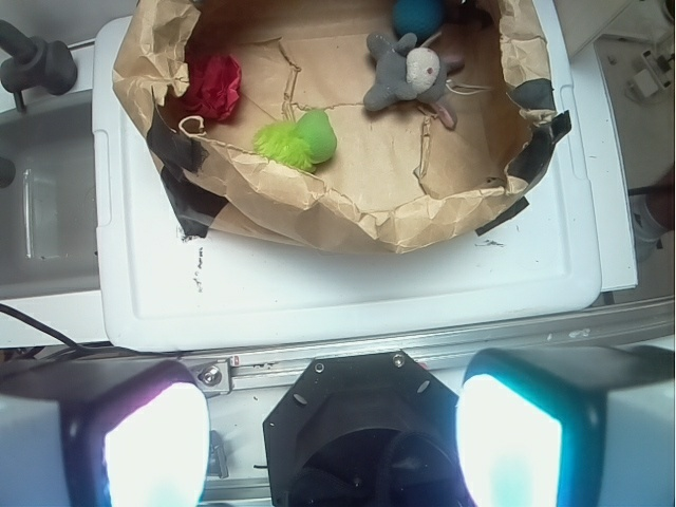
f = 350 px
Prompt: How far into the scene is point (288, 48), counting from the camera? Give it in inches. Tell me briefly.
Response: The range from the camera to point (288, 48) is 11.6 inches.

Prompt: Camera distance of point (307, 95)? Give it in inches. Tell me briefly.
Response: From the viewpoint of this photo, point (307, 95) is 11.5 inches away.

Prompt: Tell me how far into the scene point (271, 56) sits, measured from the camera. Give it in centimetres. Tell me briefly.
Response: The z-distance from the camera to point (271, 56) is 29.5 centimetres.

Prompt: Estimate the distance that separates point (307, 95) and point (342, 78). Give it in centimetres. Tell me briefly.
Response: The 3D distance between point (307, 95) and point (342, 78) comes to 3.4 centimetres.

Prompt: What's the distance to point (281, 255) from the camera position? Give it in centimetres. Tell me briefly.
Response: The depth of point (281, 255) is 30.2 centimetres.

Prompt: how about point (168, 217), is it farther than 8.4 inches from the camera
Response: yes

